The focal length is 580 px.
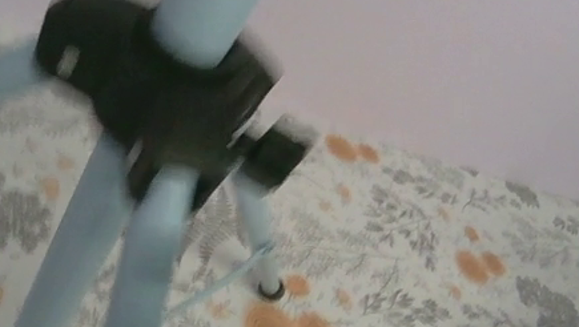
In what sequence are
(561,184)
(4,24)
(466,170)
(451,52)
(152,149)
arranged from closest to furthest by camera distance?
(152,149) → (4,24) → (451,52) → (466,170) → (561,184)

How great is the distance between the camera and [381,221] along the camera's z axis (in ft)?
1.95

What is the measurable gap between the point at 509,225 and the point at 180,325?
18.68 inches

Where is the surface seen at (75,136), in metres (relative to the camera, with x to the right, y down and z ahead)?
(-0.174, -0.022, 0.448)

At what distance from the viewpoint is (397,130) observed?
69.3 centimetres

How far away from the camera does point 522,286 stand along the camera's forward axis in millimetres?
653

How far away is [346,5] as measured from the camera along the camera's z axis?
21.50 inches

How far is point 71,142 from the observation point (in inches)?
17.32

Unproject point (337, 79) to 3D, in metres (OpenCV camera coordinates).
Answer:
(0.047, -0.088, 0.612)

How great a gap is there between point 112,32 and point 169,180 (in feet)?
0.12

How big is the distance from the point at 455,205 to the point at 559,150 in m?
0.18

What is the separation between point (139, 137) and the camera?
0.404ft

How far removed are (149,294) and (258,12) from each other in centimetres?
43.7

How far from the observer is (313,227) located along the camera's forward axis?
53.1 cm

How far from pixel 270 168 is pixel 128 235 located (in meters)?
0.04

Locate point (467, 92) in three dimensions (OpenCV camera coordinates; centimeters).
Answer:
(19.3, -7.9, 66.7)

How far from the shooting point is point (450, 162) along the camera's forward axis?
75.5cm

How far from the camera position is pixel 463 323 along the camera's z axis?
0.56 metres

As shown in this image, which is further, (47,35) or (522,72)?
(522,72)

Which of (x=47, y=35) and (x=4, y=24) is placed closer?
(x=47, y=35)

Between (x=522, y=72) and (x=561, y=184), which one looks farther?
(x=561, y=184)

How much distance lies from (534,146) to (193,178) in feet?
2.34

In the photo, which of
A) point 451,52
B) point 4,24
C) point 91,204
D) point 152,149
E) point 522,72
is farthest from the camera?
point 522,72
